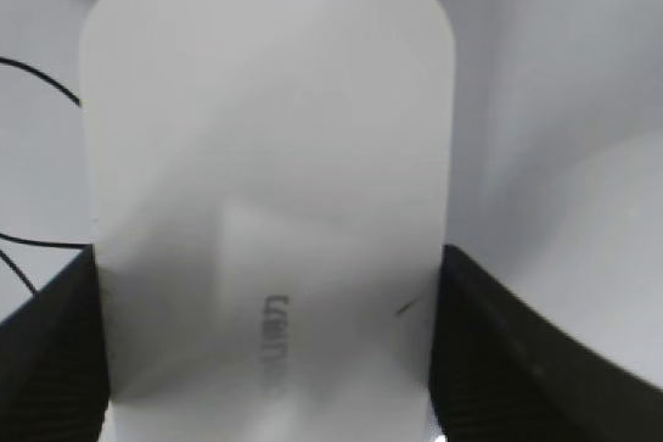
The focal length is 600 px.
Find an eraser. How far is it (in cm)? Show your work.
Location: (267, 154)
Edge pixels: (95, 216), (445, 216)
Apparent size = 445 - 95 = 350 px
True size: about 5.8 cm
Distance from the camera = focal length * true size / apparent size = 600 * 5.8 / 350 = 9.9 cm
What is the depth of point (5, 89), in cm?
13.2
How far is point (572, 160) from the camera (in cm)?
13.2
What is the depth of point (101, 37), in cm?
9.3
